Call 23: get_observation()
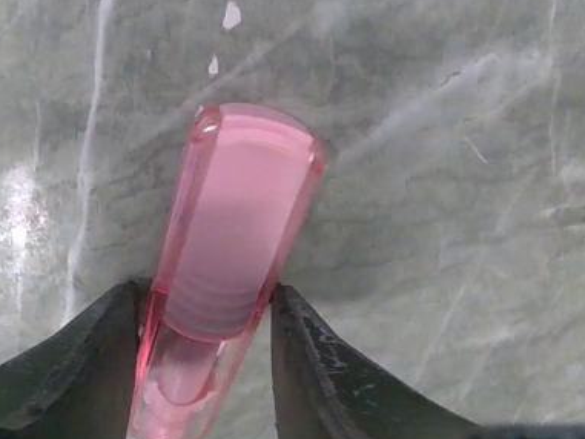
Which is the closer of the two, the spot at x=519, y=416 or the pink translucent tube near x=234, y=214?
I'd say the pink translucent tube near x=234, y=214.
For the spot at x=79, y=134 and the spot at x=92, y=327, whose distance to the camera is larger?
The spot at x=79, y=134 is deeper.
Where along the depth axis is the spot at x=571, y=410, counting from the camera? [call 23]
I'd say 0.188 meters.
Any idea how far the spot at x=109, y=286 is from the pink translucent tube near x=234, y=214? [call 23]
~0.036 meters
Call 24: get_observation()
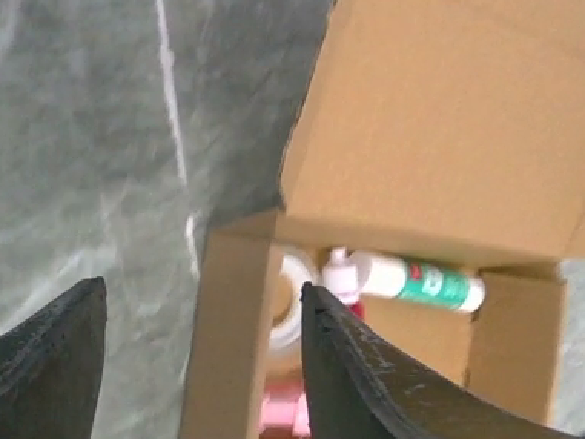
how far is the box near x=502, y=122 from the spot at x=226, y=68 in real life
Approximately 0.117 meters.
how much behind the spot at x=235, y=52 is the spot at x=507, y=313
Estimated 0.084 meters.
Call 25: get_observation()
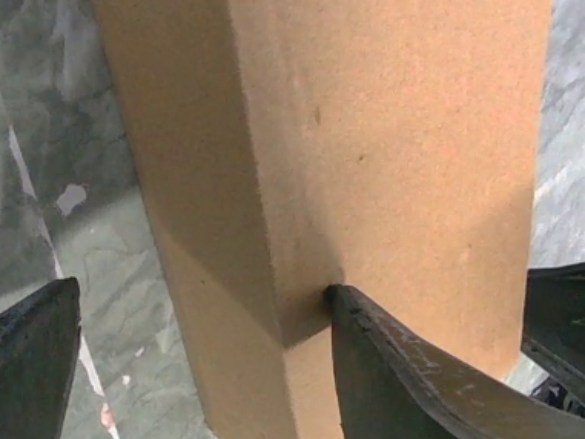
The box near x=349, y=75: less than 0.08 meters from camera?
no
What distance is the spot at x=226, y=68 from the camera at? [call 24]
That's 0.280 meters.
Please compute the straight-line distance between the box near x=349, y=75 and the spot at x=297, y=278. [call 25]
Roughly 0.043 meters in a straight line.
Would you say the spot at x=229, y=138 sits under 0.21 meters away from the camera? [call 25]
yes
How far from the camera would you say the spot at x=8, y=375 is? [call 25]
I'd estimate 0.097 meters.
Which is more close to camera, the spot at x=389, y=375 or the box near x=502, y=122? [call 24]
The spot at x=389, y=375.
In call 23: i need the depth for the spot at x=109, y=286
Roughly 0.148 meters.
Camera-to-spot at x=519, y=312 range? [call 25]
It's roughly 0.217 meters from the lens.
